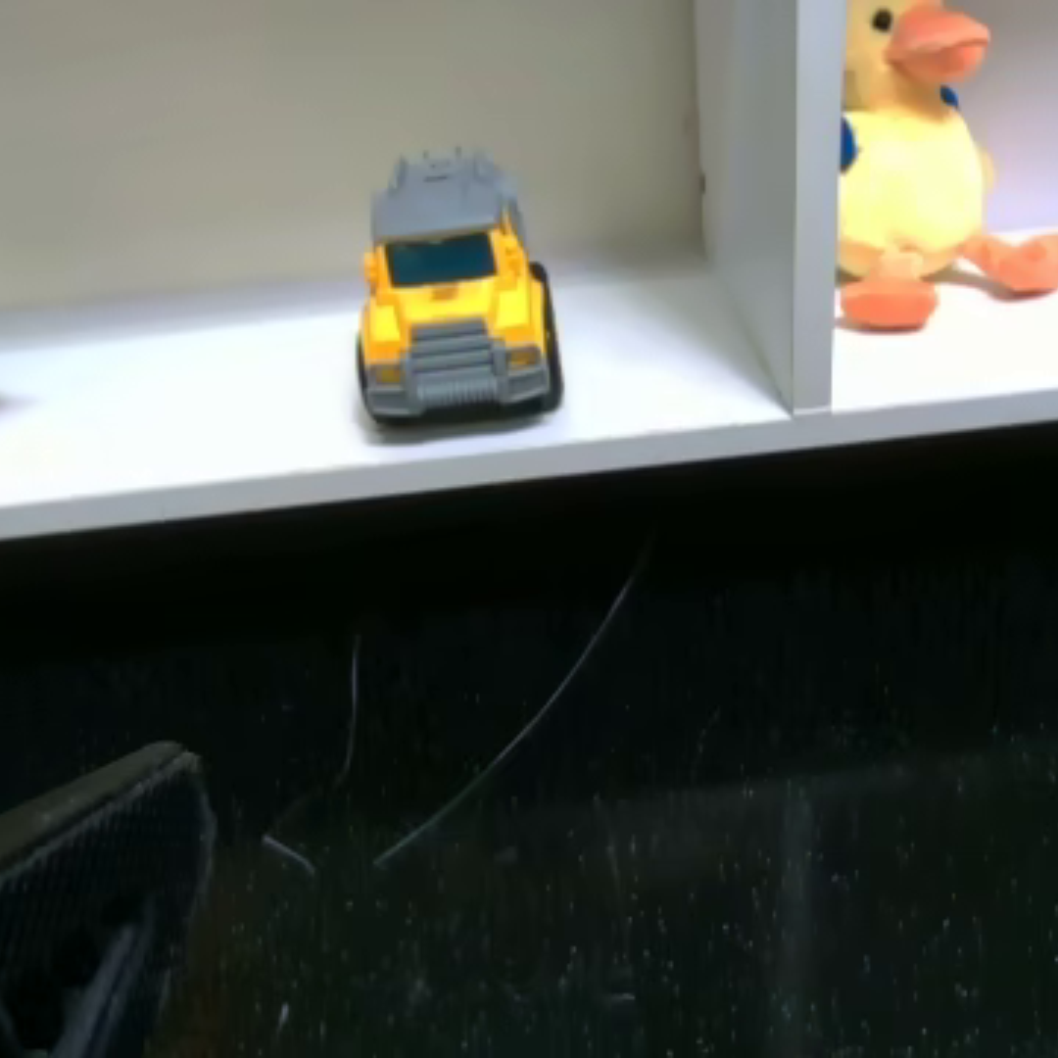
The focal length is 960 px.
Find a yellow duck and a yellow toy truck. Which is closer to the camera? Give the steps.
Yellow duck: pixel (918, 171), depth ≈ 34.0 cm
Yellow toy truck: pixel (454, 351), depth ≈ 28.2 cm
Compare the depths: 28.2 < 34.0
Answer: yellow toy truck
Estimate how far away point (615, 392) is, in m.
0.321
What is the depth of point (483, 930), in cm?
25.9
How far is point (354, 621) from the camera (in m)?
0.381
